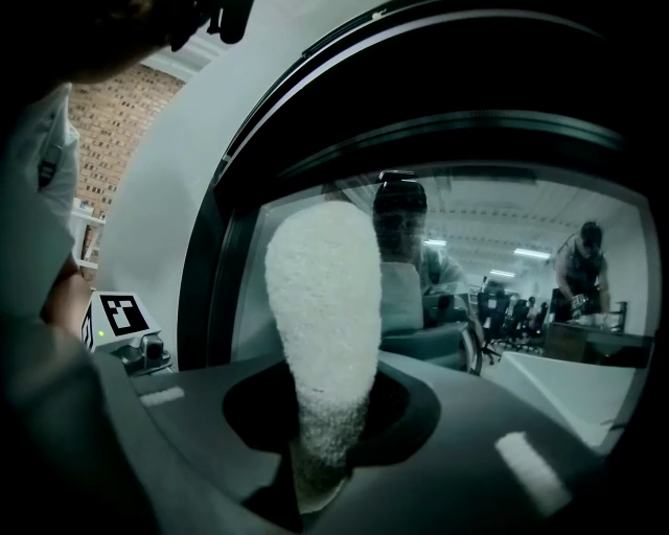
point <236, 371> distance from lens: 45 millimetres
